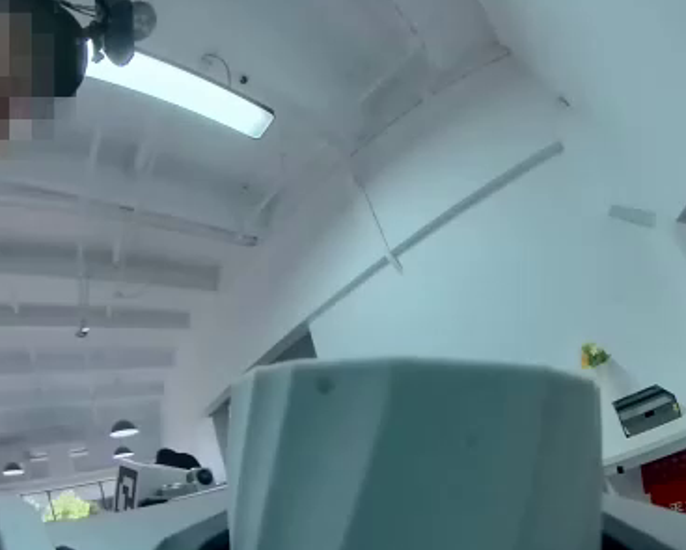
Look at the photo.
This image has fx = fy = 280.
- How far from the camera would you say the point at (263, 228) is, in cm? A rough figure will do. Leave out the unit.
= 318
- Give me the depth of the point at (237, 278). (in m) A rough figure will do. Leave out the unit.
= 3.57
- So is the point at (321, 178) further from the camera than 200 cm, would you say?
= yep
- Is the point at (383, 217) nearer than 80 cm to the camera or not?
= nope
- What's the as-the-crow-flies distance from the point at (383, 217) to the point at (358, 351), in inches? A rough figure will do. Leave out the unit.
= 38
